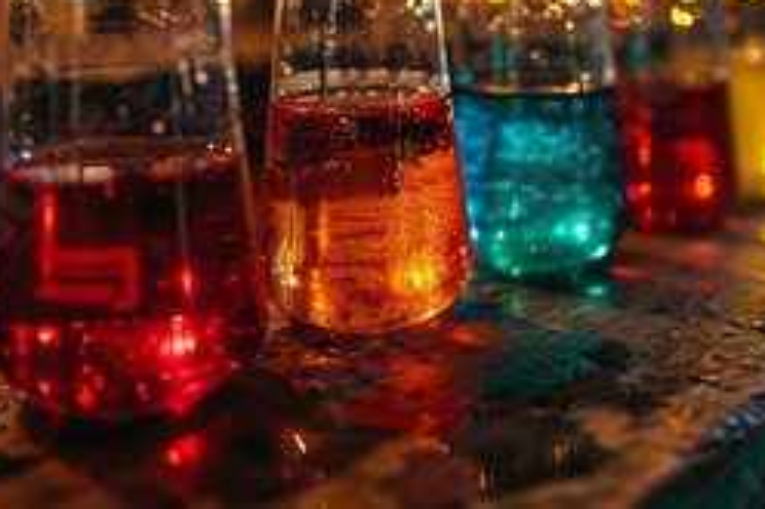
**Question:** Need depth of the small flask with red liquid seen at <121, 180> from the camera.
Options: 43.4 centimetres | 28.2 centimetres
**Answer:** 28.2 centimetres

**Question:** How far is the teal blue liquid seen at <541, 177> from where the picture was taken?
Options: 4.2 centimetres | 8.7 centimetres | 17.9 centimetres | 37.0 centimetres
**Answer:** 37.0 centimetres

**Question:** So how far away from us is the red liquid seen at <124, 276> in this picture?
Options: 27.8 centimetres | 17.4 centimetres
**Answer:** 27.8 centimetres

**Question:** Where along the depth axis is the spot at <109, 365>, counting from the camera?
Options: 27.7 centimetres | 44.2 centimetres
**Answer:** 27.7 centimetres

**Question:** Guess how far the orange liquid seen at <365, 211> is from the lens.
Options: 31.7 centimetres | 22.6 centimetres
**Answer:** 31.7 centimetres

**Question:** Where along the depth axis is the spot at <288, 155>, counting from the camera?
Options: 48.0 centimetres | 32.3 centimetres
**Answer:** 32.3 centimetres

